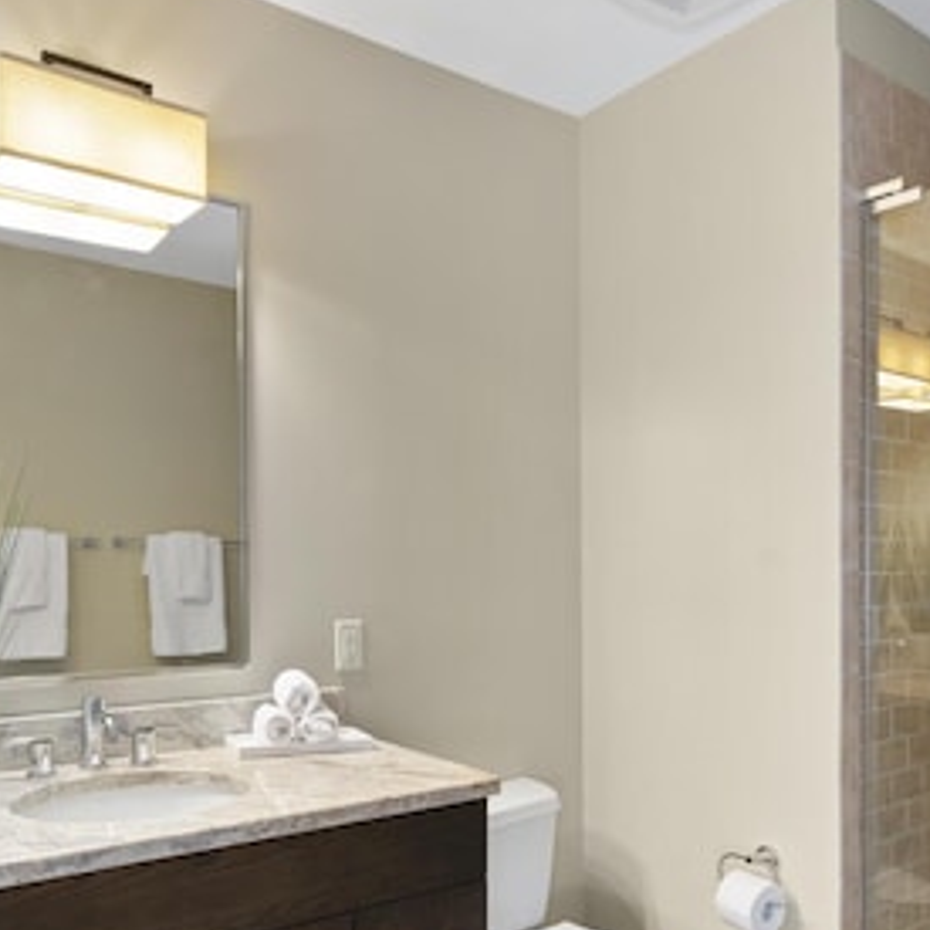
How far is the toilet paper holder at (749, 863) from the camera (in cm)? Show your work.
Opposite edges: (716, 862), (781, 863)
Actual size ≈ 14.7 cm
Size in the image = sqrt((781 - 716)^2 + (863 - 862)^2) = 65 px
Focal length ≈ 930 px
Distance = focal length * actual size / size in the image = 930 * 14.7 / 65 = 210.3 cm
